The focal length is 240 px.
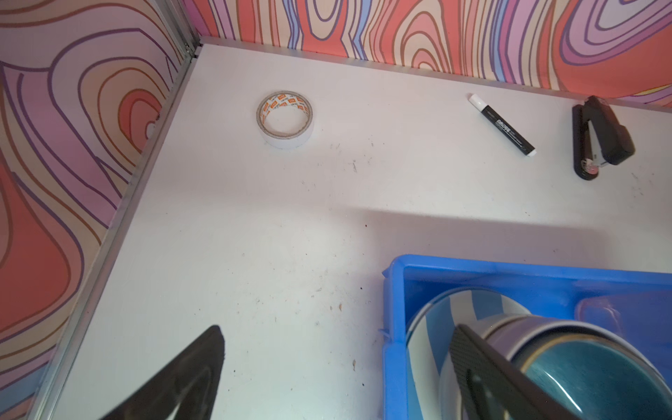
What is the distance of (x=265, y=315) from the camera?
302 mm

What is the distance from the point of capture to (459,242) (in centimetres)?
35.2

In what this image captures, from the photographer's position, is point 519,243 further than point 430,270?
Yes

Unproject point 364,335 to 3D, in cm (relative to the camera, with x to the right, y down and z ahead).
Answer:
(3.3, 15.6, 30.1)

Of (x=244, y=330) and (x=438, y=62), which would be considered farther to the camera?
(x=438, y=62)

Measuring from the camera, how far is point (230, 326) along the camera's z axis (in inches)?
11.64

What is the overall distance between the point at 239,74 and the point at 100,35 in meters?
0.183

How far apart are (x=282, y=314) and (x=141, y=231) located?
0.225 metres

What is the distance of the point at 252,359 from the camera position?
28.5 cm

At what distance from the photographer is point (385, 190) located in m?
0.372

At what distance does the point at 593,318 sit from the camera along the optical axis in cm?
31.8

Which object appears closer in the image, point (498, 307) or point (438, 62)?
point (498, 307)

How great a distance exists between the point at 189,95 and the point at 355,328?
17.45 inches

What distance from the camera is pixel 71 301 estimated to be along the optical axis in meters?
0.331

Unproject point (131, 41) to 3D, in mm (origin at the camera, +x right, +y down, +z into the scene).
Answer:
(-329, -243, 371)

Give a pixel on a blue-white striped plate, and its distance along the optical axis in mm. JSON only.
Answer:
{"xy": [454, 309], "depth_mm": 270}

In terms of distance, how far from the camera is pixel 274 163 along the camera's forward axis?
1.232 feet

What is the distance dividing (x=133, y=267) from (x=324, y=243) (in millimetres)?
254

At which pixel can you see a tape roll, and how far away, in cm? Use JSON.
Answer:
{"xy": [284, 119], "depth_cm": 40.4}
